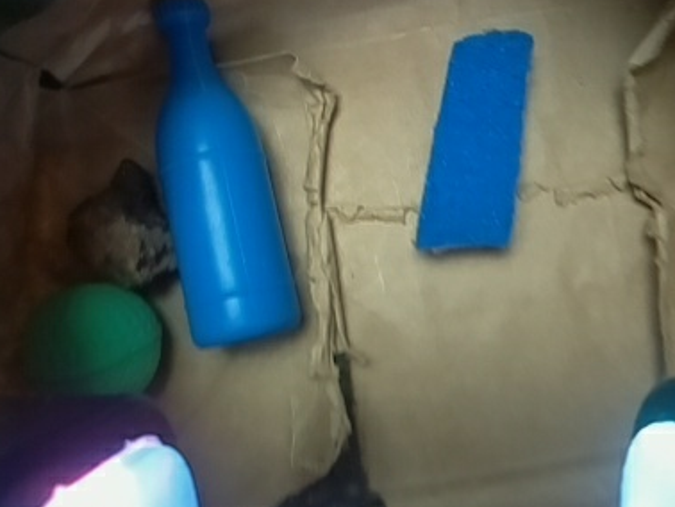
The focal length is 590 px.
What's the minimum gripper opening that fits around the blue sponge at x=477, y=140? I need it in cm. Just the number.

2.7

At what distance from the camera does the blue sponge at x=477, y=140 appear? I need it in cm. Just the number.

17.7

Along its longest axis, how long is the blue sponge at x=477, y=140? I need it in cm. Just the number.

6.9

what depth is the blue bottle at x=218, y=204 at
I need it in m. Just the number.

0.169

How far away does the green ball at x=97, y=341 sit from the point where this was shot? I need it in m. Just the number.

0.166

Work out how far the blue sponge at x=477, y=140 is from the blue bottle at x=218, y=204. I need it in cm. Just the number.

7.8

